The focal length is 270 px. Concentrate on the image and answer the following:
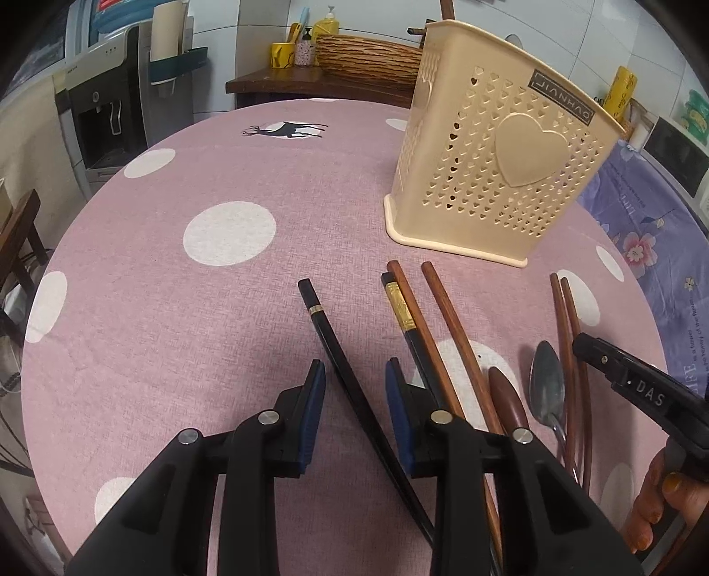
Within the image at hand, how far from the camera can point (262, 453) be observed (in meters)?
0.062

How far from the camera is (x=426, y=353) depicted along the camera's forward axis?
5.50 inches

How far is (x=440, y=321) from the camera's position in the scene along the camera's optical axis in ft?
0.525

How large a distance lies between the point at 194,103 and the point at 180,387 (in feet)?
3.083

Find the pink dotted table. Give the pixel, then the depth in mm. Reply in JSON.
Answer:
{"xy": [177, 310], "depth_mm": 133}

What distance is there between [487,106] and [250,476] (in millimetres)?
179

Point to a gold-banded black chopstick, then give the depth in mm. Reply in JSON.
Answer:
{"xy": [401, 306], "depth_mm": 154}

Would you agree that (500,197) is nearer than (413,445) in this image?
No

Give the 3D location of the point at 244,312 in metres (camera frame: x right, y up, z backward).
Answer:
(-0.061, -0.008, -0.141)

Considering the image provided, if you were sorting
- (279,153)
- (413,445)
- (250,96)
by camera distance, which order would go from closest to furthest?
(413,445)
(279,153)
(250,96)

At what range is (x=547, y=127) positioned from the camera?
0.340 feet

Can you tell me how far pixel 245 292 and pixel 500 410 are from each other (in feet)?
0.520

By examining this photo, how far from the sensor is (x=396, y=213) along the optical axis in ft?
0.609

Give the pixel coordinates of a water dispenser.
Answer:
[111,111]

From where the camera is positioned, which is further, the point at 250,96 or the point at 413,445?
the point at 250,96

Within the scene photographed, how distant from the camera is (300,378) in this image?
126 mm

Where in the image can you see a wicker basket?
(368, 53)

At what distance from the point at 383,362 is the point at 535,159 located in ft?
0.499

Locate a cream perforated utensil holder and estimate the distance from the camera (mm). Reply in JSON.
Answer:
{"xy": [501, 155], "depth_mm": 127}

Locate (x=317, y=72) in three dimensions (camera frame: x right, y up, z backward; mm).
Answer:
(-120, 715, -637)

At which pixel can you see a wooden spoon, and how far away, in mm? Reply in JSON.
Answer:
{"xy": [508, 399], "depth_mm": 123}

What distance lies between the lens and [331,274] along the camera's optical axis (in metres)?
0.166

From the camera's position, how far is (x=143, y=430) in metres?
0.092
